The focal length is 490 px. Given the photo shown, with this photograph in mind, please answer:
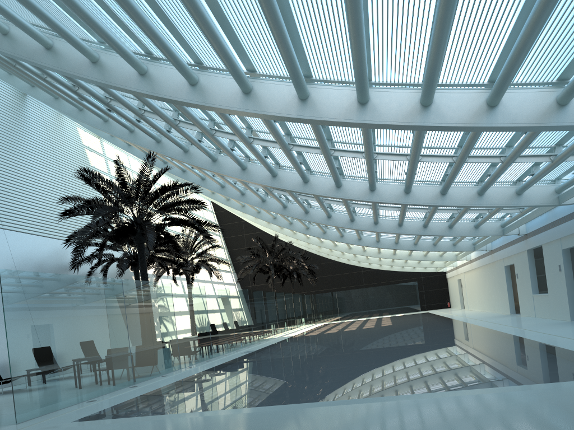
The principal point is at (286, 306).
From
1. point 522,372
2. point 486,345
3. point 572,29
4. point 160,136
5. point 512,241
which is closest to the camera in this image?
point 522,372

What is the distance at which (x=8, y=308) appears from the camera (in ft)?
27.4

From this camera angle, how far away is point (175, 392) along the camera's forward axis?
1019 cm

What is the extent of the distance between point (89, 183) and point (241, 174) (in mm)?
4442

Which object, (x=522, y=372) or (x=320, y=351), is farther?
(x=320, y=351)

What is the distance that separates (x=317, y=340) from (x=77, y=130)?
688 inches

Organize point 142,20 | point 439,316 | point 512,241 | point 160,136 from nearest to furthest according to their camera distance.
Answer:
point 142,20
point 160,136
point 512,241
point 439,316

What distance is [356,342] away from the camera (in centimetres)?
1741

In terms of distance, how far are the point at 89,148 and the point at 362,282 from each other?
2571cm

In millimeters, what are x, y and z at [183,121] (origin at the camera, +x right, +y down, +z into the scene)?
(-2469, -4388, 11603)

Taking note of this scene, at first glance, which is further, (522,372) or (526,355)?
(526,355)

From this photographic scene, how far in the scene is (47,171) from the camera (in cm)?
2231

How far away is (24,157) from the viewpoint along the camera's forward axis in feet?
68.8

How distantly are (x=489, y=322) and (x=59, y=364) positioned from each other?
626 inches

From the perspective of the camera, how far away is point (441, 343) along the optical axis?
44.7 feet

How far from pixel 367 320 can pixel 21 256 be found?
25.6 meters

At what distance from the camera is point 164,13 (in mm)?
6760

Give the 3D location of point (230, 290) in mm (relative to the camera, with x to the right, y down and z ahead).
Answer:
(-2380, -657, 20650)

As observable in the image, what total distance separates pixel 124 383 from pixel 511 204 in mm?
10928

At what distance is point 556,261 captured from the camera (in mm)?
15865

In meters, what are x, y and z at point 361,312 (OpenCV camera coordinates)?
(6.60, 0.61, 43.09)

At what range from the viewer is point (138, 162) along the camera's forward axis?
3293 cm

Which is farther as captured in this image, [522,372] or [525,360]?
[525,360]
